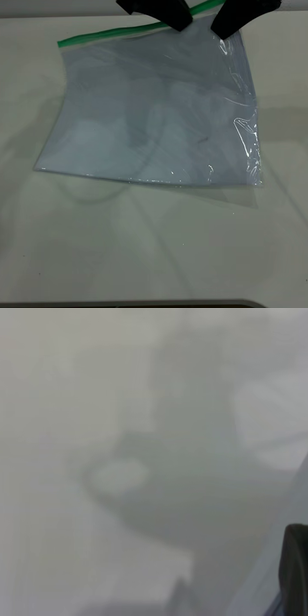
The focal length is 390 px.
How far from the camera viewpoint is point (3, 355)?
33.2cm

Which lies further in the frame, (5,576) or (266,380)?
(266,380)

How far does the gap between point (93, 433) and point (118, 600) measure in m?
0.126

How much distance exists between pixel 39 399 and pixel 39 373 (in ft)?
0.079

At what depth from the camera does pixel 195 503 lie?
0.974 ft

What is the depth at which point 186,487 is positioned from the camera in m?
0.300

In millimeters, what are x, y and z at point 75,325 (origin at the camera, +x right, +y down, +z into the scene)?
(-68, -119, 349)

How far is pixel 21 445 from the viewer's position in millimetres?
305

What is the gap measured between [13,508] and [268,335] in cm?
26.6

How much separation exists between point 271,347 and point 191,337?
0.074 metres

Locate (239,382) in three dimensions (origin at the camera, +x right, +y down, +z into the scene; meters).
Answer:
(0.074, -0.070, 0.341)

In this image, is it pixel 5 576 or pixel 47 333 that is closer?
pixel 5 576

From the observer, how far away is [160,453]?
0.309 m

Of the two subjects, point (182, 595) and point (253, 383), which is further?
point (253, 383)

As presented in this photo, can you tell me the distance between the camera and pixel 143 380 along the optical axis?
334 millimetres

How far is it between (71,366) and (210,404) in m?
0.120

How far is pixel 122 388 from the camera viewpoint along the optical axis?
32.8cm

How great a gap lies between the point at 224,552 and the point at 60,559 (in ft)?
0.384

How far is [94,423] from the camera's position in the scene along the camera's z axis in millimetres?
315

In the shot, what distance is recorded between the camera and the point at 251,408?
1.089ft

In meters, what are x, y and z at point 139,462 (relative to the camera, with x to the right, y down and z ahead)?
(-0.012, 0.000, 0.305)
